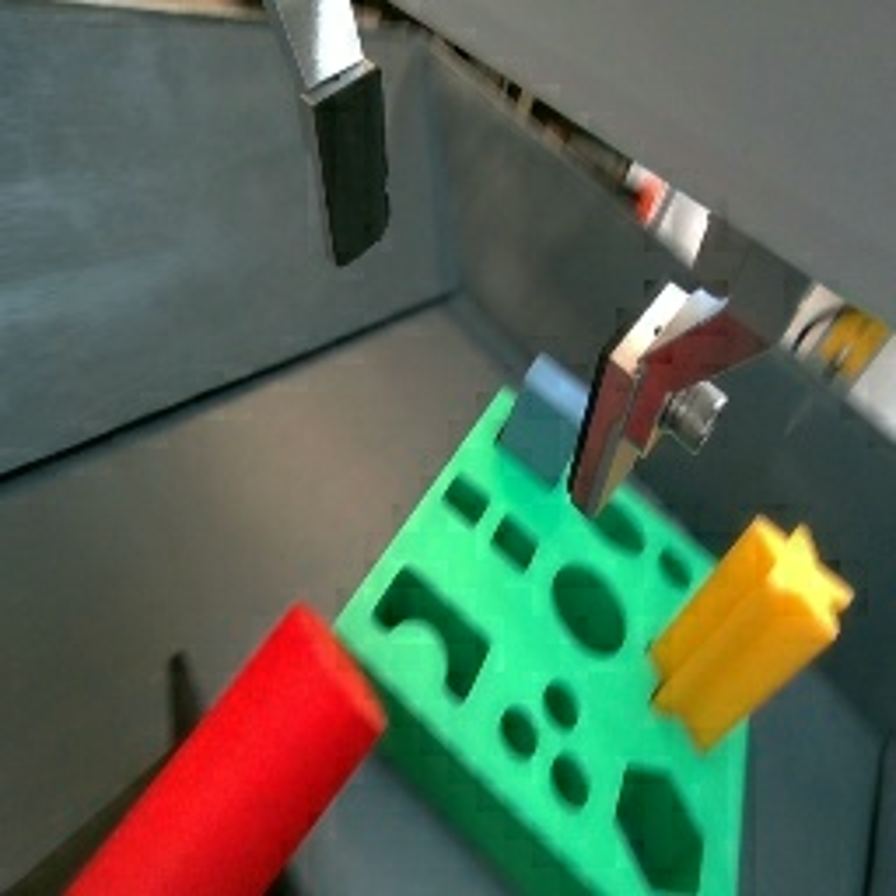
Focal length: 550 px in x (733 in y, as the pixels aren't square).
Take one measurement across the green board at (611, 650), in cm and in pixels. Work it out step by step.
Real span ≈ 24.7 cm
Edge pixels: (470, 833), (695, 542)
Span in pixels = √((695 − 470)² + (833 − 542)²) = 368 px
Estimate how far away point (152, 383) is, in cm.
37.9
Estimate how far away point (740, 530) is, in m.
0.483
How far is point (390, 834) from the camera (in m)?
0.289
